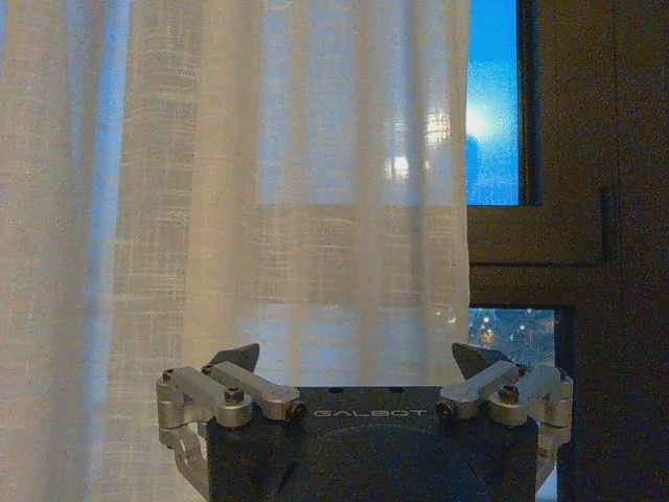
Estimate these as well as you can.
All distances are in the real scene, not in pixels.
What's the length of the vector from the spot at (x=641, y=288) to the spot at (x=151, y=46)?
Straight line: 58.7cm.
What's the length of the vector from the spot at (x=527, y=286) to the spot at (x=653, y=419)?
Straight line: 20.2cm.
What's the length of the vector from the spot at (x=151, y=410) to the spot at (x=549, y=276)?
Straight line: 44.4cm.
Find the depth of the spot at (x=641, y=288).
Roughly 47.0cm.
